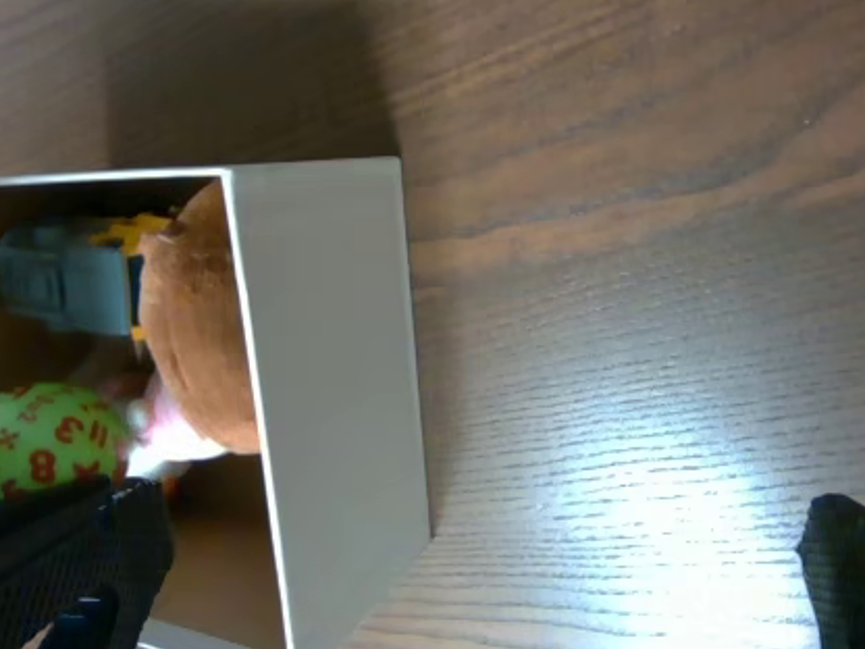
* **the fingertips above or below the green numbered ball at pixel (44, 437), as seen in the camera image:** below
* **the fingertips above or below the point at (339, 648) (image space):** above
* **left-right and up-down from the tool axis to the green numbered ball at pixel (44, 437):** left 18.6 cm; down 10.3 cm
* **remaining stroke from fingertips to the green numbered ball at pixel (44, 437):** 16.0 cm
